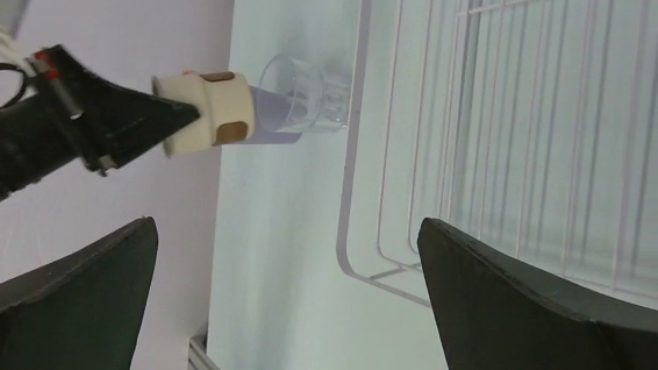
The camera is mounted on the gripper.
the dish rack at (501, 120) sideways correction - 167 millimetres right
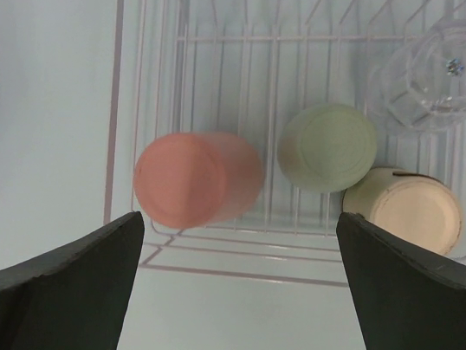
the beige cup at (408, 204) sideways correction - 116 millimetres right
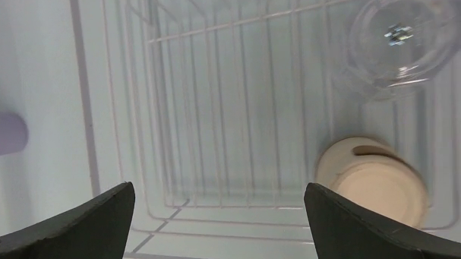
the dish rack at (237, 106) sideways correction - 19 millimetres right
